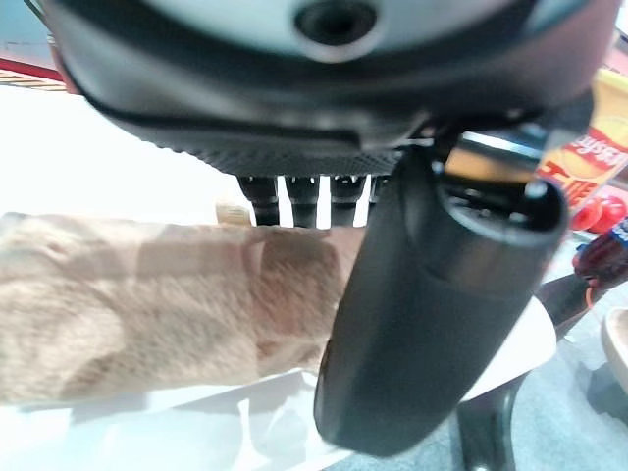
**please estimate depth for the spot at <107, 369>
(Unit: millimeters)**
85

**depth from camera for the spot at <226, 270>
(Unit: millimeters)**
92

**Now find how far the spot at <311, 281> is from the spot at <107, 369>. (Unit: millimeters)**
63

**Compute the depth of the spot at <225, 447> in camera coordinates. (Unit: millimeters)**
121

**The spot at <59, 415> vs the spot at <197, 142>, which is nearer the lens?**
spot at <197, 142>

**distance from camera to the spot at <552, 143>, in millimeters?**
51

**Please report the distance between the lens and the spot at <311, 281>. (Unit: millimeters)**
95

